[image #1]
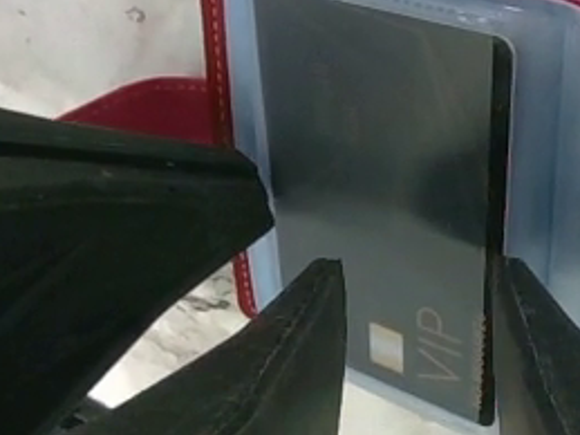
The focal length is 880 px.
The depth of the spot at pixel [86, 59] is two hundred thirty millimetres.
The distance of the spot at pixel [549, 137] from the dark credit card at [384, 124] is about thirty-one millimetres.
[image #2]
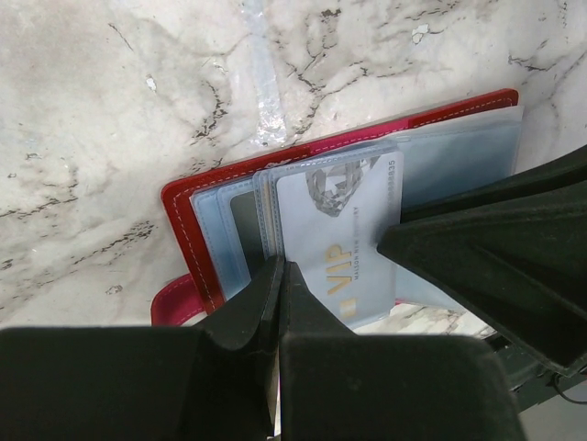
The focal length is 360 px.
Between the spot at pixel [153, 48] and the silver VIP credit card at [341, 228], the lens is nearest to the spot at pixel [153, 48].
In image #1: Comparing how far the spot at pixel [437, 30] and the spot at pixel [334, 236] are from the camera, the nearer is the spot at pixel [437, 30].
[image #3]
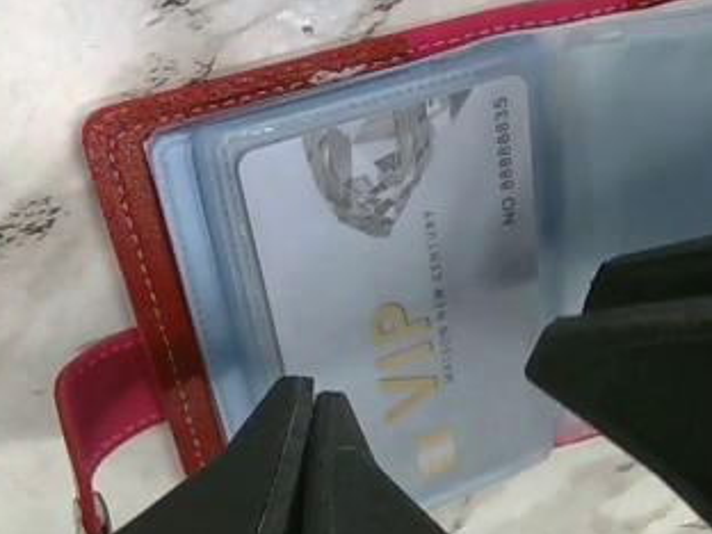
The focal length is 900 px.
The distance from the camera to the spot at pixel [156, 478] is one hundred seventy-eight millimetres.
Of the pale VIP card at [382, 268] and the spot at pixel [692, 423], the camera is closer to the spot at pixel [692, 423].
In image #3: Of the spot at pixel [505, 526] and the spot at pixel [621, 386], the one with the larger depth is the spot at pixel [505, 526].
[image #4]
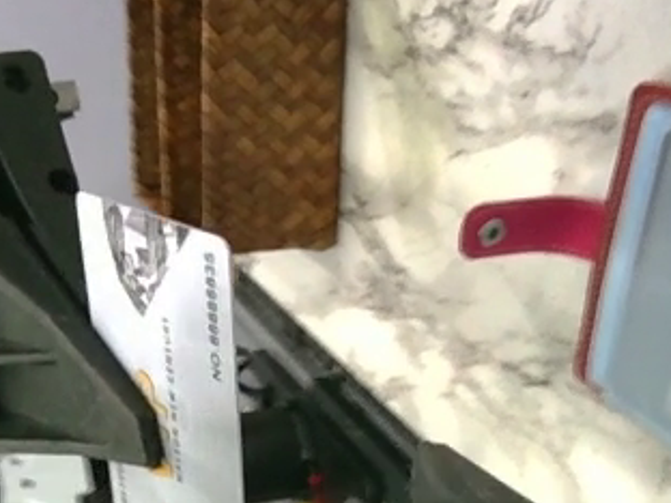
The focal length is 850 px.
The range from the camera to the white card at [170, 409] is one hundred seventy-one millimetres.
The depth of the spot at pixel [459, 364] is three hundred ninety-one millimetres.
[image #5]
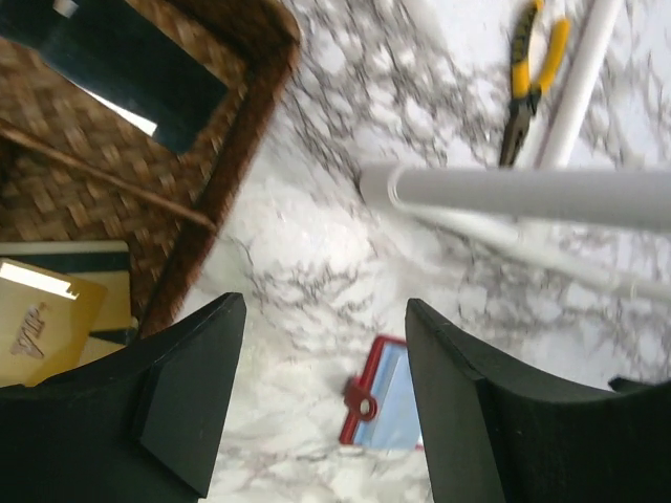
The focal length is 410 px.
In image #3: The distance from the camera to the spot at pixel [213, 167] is one hundred forty-five millimetres.
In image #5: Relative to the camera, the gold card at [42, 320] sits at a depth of two hundred thirty-one millimetres.
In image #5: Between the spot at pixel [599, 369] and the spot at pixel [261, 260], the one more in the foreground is the spot at pixel [261, 260].
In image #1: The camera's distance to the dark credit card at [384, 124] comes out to one hundred fifty-eight millimetres.
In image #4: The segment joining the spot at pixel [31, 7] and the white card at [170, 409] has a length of five hundred eighty-five millimetres.
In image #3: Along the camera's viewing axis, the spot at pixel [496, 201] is one hundred sixty-seven millimetres out.
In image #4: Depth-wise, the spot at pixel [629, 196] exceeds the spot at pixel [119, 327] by ninety-seven millimetres.
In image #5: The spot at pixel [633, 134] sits five hundred three millimetres from the camera.
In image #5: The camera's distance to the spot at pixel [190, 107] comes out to two hundred fifty-two millimetres.
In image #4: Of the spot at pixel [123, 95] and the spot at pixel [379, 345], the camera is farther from the spot at pixel [123, 95].
